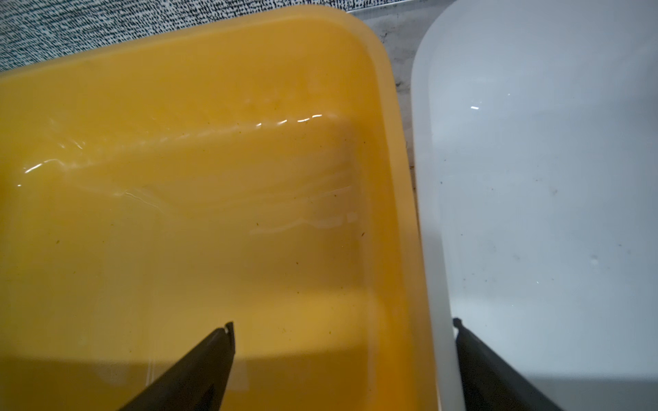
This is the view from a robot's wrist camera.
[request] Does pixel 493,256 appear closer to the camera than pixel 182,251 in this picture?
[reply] Yes.
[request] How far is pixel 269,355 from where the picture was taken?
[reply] 15.4 centimeters.
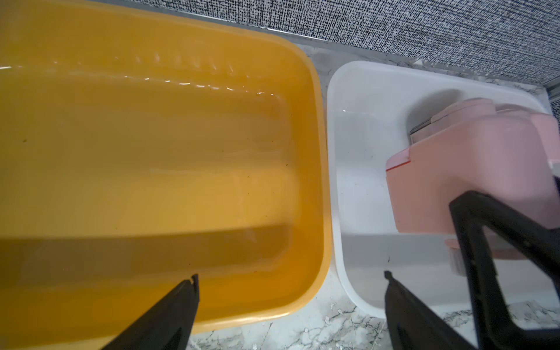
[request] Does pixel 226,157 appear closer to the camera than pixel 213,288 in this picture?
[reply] No.
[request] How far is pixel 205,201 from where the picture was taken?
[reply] 21.8 centimeters.
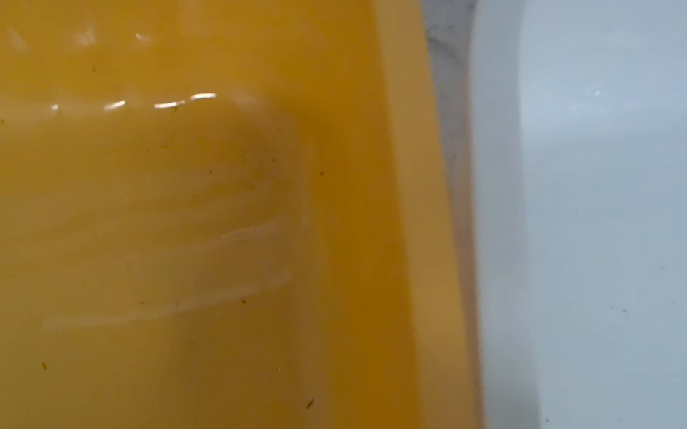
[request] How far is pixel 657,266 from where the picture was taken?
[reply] 14.1 centimeters.
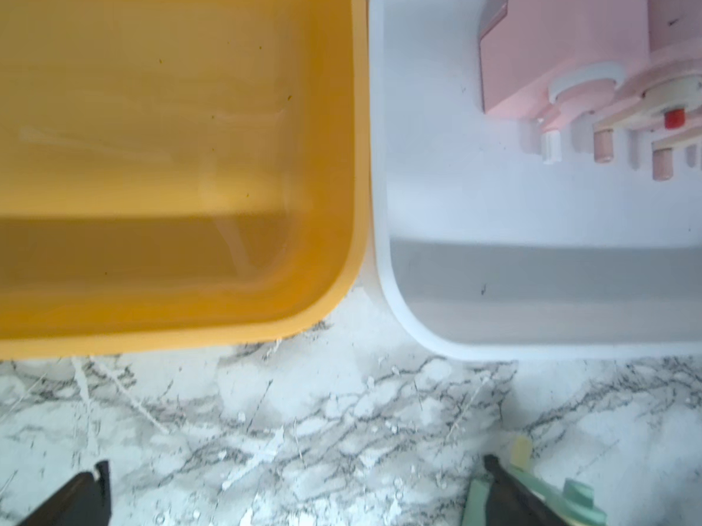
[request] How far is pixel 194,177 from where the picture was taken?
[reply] 22.3 centimeters.
